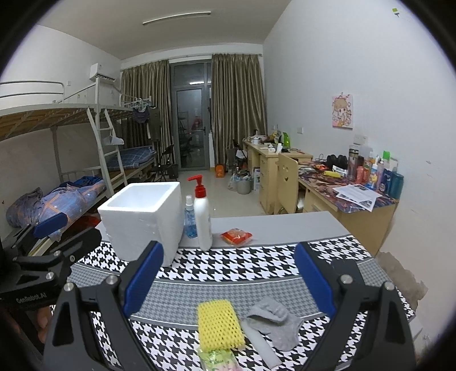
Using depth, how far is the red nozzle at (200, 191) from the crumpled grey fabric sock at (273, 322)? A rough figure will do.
324 millimetres
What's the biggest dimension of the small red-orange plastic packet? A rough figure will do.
74 millimetres
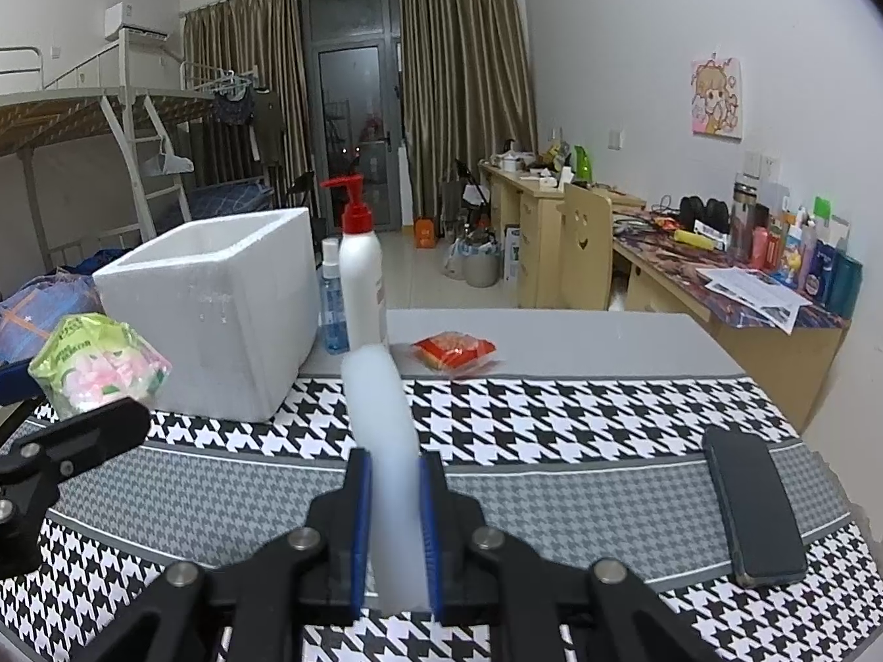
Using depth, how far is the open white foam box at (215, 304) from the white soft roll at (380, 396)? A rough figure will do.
210 millimetres
